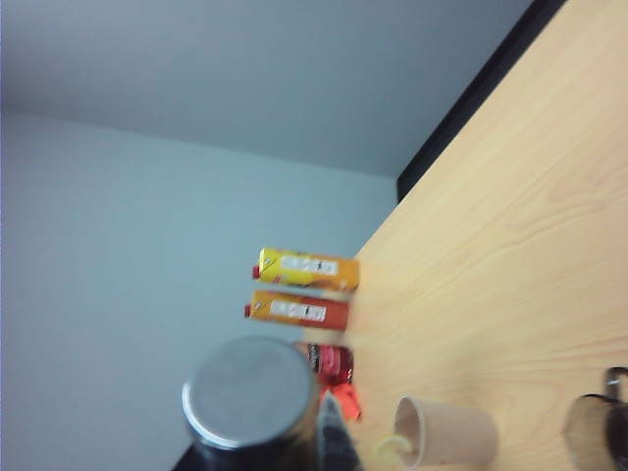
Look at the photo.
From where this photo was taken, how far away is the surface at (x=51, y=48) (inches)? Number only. 71.3
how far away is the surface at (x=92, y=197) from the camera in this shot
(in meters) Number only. 2.034
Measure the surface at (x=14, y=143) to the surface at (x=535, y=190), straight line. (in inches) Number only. 90.7
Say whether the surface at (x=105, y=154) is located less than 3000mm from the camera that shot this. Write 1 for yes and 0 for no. 1
